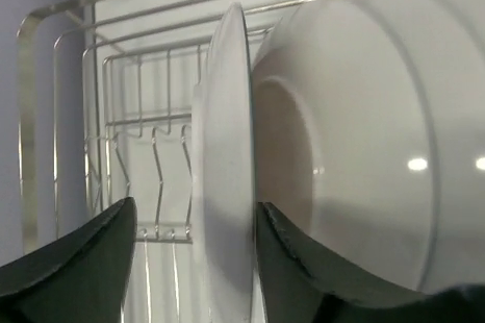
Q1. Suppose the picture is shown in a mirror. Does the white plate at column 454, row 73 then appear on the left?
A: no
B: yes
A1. B

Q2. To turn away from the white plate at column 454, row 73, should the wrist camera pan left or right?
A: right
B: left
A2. B

